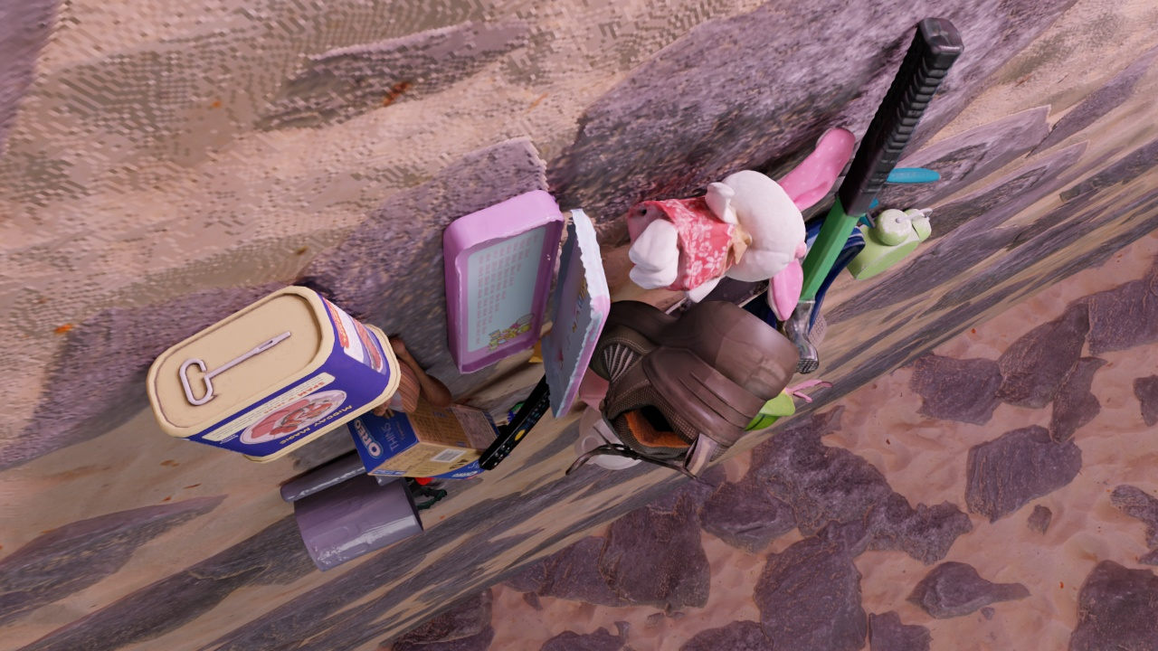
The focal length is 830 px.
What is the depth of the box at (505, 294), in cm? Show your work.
Edge pixels: (553, 200), (553, 416)
Actual size ≈ 14.8 cm
Size in pixels = 416 - 200 = 216 px
Distance = focal length * actual size / size in pixels = 830 * 14.8 / 216 = 56.9 cm
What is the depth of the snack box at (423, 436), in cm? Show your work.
Edge pixels: (348, 429), (499, 433)
Actual size ≈ 13.9 cm
Size in pixels = sqrt((499 - 348)^2 + (433 - 429)^2) = 151 px
Distance = focal length * actual size / size in pixels = 830 * 13.9 / 151 = 76.4 cm
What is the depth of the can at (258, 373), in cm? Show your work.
Edge pixels: (169, 434), (377, 327)
Actual size ≈ 13.9 cm
Size in pixels = sqrt((377 - 169)^2 + (434 - 327)^2) = 234 px
Distance = focal length * actual size / size in pixels = 830 * 13.9 / 234 = 49.3 cm
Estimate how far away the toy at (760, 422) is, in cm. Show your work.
Edge pixels: (579, 391), (812, 401)
Actual size ≈ 22.2 cm
Size in pixels = sqrt((812 - 579)^2 + (401 - 391)^2) = 233 px
Distance = focal length * actual size / size in pixels = 830 * 22.2 / 233 = 79.1 cm
